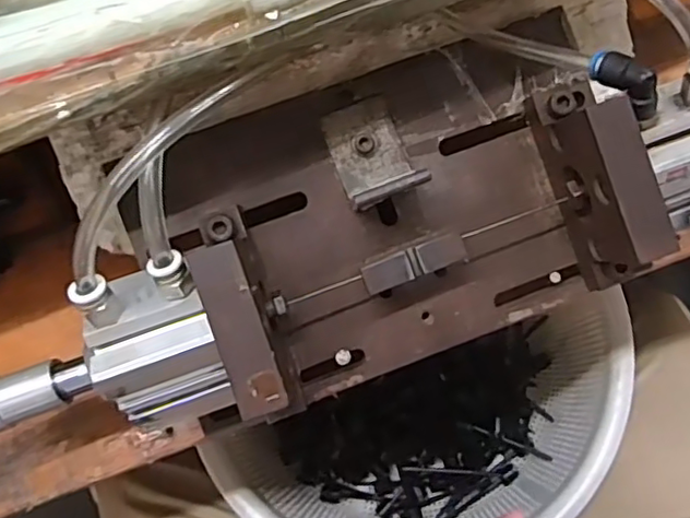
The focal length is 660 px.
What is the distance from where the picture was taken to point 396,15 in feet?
0.859

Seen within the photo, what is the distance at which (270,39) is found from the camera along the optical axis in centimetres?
25.1

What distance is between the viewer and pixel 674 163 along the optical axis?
0.276m

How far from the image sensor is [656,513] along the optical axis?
470 millimetres

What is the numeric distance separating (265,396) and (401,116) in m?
0.154

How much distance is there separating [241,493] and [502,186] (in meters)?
0.326

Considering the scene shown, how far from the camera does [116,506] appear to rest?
0.538 meters

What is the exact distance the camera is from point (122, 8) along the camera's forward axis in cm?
23.6

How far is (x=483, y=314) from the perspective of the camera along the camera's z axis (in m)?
0.338

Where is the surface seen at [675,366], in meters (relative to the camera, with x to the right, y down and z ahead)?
(0.281, 0.091, 0.542)

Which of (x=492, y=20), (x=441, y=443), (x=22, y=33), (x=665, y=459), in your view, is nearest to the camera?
(x=22, y=33)

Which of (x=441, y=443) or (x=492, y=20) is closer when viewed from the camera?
(x=492, y=20)

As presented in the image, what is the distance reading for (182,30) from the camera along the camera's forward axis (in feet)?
0.789

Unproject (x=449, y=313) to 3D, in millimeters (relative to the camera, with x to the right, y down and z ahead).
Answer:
(55, 28, 338)

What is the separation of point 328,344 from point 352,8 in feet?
0.544

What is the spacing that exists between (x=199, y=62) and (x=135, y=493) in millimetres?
393

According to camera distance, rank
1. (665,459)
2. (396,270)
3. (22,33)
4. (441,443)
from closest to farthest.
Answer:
1. (22,33)
2. (396,270)
3. (665,459)
4. (441,443)

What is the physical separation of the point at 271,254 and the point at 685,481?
1.192 feet

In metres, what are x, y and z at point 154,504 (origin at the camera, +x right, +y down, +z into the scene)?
(-0.144, 0.187, 0.525)

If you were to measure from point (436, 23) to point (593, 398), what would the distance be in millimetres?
360

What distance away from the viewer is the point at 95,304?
27.0 cm

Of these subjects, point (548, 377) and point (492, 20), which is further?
point (548, 377)

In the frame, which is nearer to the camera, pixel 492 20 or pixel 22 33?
pixel 22 33
